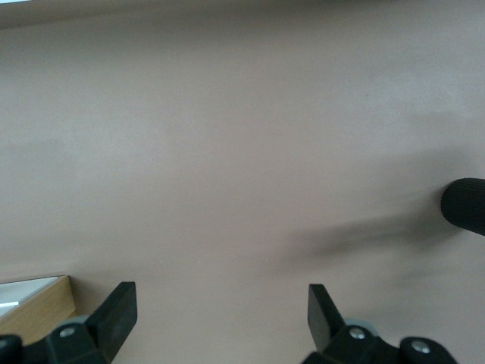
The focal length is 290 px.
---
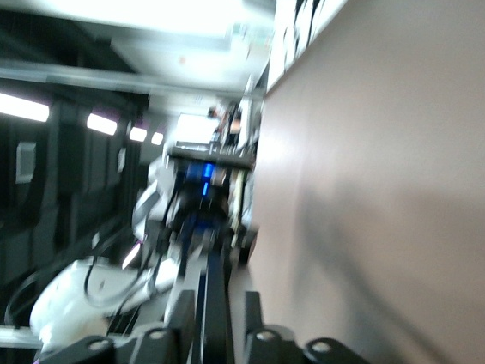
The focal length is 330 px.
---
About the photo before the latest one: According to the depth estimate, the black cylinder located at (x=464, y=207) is 0.497 m from the camera.
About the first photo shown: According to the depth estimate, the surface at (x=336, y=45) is 0.529 m from the camera.
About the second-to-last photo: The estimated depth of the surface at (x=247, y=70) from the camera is 0.536 m.
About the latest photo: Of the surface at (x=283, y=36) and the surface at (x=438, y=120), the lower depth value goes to the surface at (x=438, y=120).
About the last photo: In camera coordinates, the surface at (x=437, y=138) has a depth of 0.258 m.
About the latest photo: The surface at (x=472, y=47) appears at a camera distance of 0.230 m.
